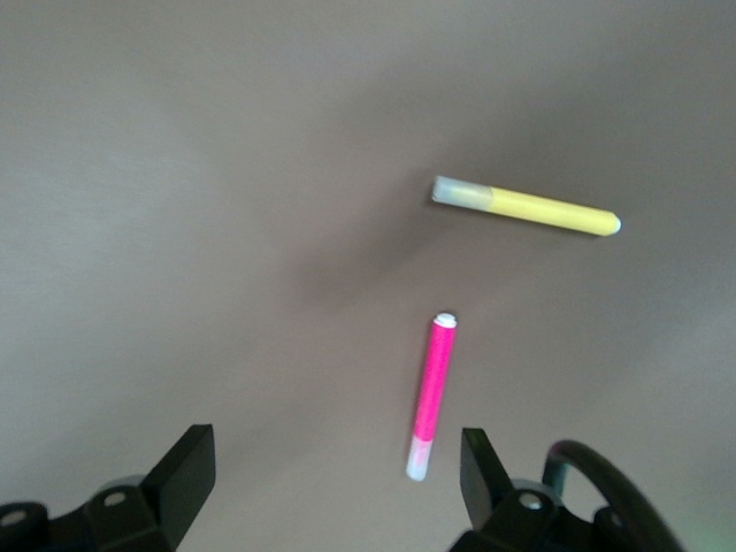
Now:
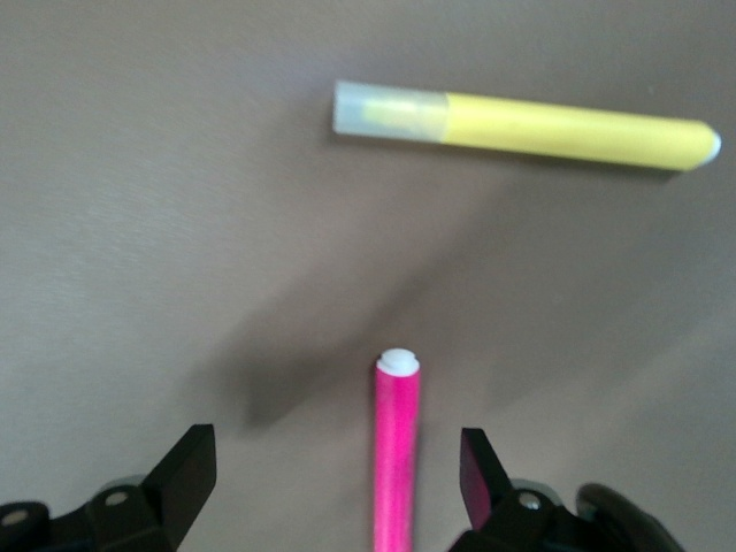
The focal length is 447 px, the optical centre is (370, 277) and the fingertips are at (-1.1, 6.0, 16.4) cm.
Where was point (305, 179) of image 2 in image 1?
[411, 220]
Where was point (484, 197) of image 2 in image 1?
[503, 238]
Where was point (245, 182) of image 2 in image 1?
[380, 217]
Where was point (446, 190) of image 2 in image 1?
[484, 233]
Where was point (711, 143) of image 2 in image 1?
[616, 224]
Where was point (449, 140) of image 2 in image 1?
[490, 210]
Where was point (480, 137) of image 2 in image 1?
[506, 211]
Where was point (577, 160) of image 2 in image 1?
[552, 224]
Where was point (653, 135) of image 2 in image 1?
[589, 217]
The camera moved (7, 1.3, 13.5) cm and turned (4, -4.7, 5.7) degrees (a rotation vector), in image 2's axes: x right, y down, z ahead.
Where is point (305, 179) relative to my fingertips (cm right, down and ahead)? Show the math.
Same point in image 1: (411, 220)
Lens distortion: small
With the camera's turn undone = (411, 220) rotated by (-4, 4.7, -5.7) degrees = (444, 245)
Disparity in x = 444 - 305 = 139 px
Pixels from centre = 444 - 370 = 74 px
Depth = (focal length * move right - pixels from centre * move ahead) / disparity = (447 * 7 - 74 * 13.5) / 139 = (3129 - 999) / 139 = 2130 / 139 = 15.3 cm
Right of the camera = (x - centre x) * depth / focal length = (305 - 370) * 15.3 / 447 = -2.2 cm
Down from the camera = (y - centre y) * depth / focal length = (179 - 277) * 15.3 / 447 = -3.4 cm
From the fingertips = (right, down, depth) - fingertips = (-2.2, -3.4, 15.3) - (-1.1, 6.0, 16.4) = (-1.1, -9.4, -1.1) cm
Between the fingers? no
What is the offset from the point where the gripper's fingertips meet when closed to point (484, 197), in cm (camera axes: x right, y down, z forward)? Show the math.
Same point in image 1: (503, 238)
Lens distortion: small
With the camera's turn undone = (503, 238) rotated by (-4, 4.7, -5.7) degrees = (540, 253)
Disparity in x = 540 - 484 = 56 px
Pixels from centre = 540 - 370 = 170 px
Depth = (focal length * move right - pixels from centre * move ahead) / disparity = (447 * 7 - 170 * 13.5) / 56 = (3129 - 2295) / 56 = 834 / 56 = 14.9 cm
Right of the camera = (x - centre x) * depth / focal length = (484 - 370) * 14.9 / 447 = 3.8 cm
Down from the camera = (y - centre y) * depth / focal length = (197 - 277) * 14.9 / 447 = -2.7 cm
From the fingertips = (right, down, depth) - fingertips = (3.8, -2.7, 14.9) - (-1.1, 6.0, 16.4) = (4.9, -8.7, -1.5) cm
Between the fingers? no
